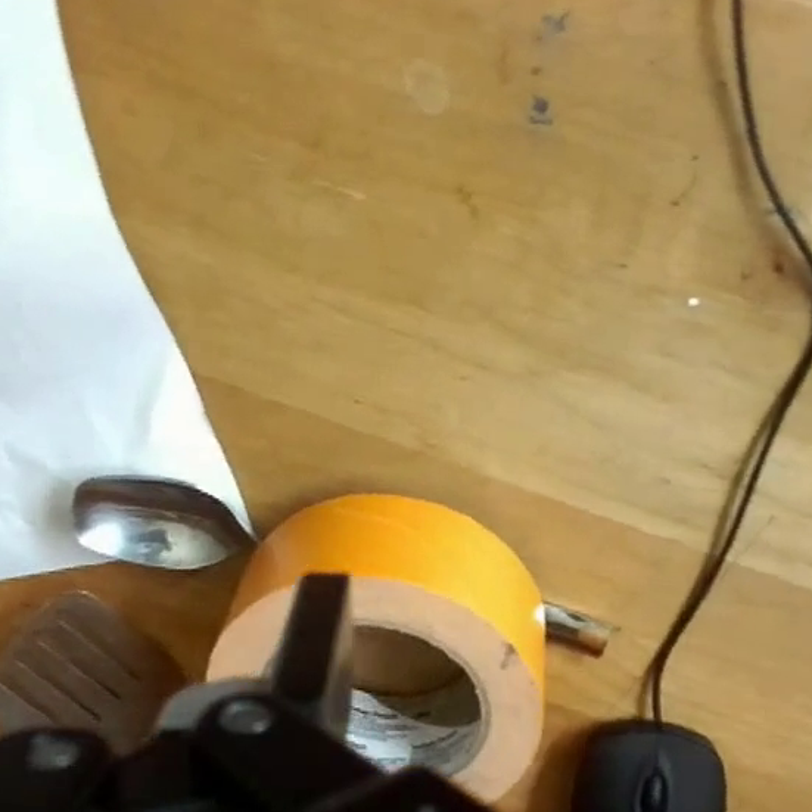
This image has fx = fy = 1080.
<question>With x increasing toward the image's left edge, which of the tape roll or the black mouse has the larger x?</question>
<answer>The tape roll</answer>
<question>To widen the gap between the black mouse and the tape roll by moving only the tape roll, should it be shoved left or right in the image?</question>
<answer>Left</answer>
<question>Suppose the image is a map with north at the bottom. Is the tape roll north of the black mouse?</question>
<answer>No</answer>
